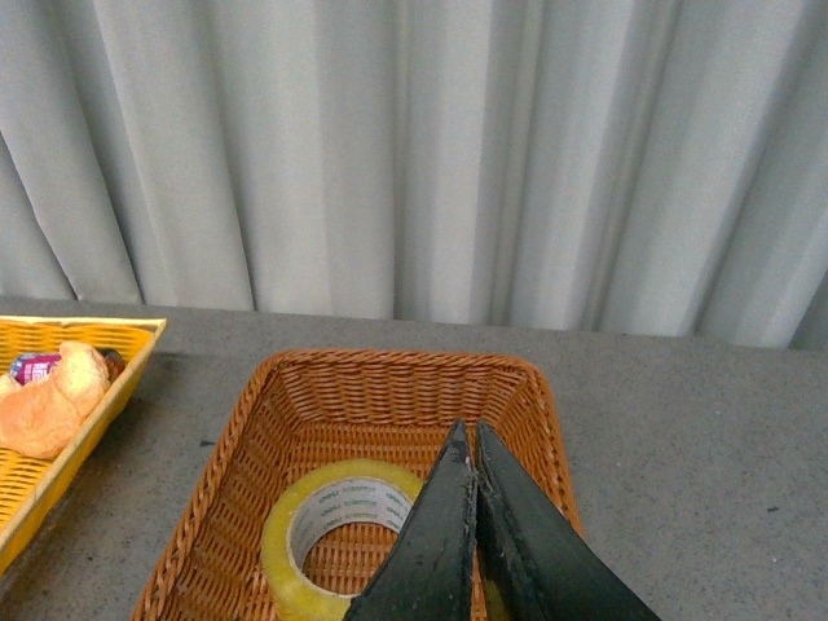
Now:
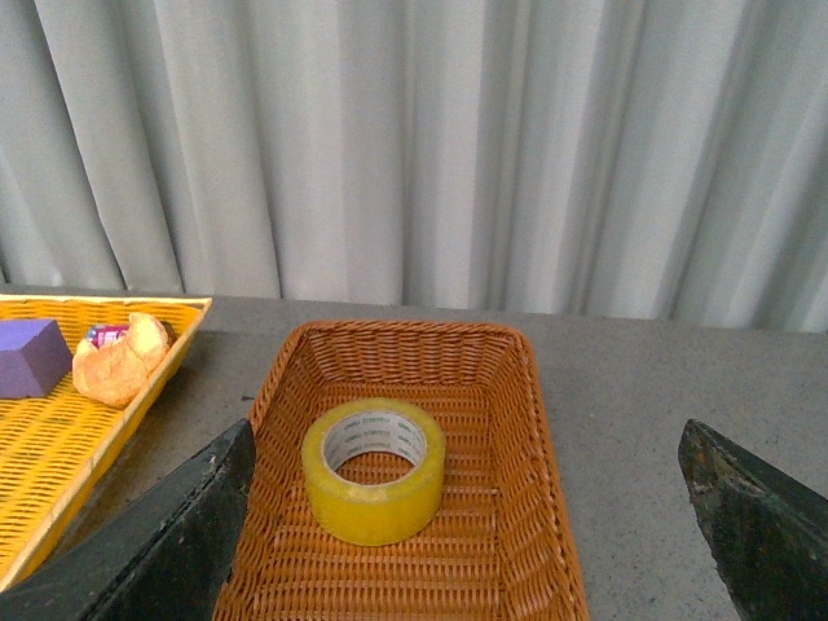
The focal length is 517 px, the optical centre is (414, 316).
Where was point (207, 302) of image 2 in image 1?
[161, 323]
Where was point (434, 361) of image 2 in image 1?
[430, 399]
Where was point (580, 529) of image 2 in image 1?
out of view
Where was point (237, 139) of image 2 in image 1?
[194, 127]
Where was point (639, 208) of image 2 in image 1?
[670, 211]
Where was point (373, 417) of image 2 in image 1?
[355, 485]
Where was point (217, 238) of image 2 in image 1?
[177, 244]
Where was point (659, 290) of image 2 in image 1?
[688, 304]
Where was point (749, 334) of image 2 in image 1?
[793, 356]
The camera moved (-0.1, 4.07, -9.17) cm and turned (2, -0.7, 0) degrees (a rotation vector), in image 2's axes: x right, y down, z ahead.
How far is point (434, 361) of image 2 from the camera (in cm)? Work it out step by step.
In image 1: (430, 399)
Lens distortion: small
With the camera's turn undone = (430, 399) rotated by (-2, 0.7, 0) degrees = (436, 418)
Disparity in y = 418 - 361 = 57 px
Pixels from centre = 418 - 316 = 102 px
Depth = (focal length · move down - pixels from centre · move ahead) / disparity = (517 · 4.07 - 102 · (-9.17)) / 57 = (2104.19 - (-935.34)) / 57 = 3039.53 / 57 = 53.3 cm
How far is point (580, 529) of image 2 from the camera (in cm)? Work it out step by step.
In image 1: out of view, so can't triangulate
Depth by eye ≈ 39.9 cm
